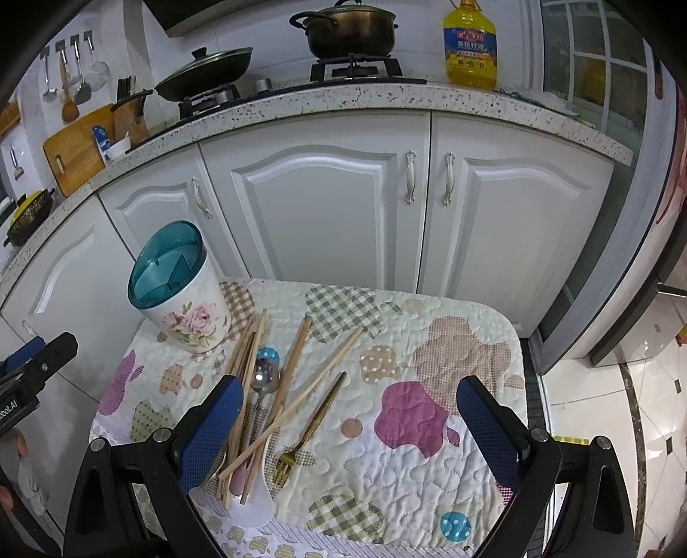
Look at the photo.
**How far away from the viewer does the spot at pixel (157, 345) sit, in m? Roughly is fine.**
about 0.33 m

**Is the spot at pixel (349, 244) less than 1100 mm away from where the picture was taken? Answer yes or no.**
yes

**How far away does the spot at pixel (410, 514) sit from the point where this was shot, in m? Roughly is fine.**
about 0.18 m

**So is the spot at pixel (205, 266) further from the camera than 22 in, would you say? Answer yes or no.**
no

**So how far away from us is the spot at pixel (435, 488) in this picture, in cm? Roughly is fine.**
about 19 cm

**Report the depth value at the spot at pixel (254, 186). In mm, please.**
about 477 mm

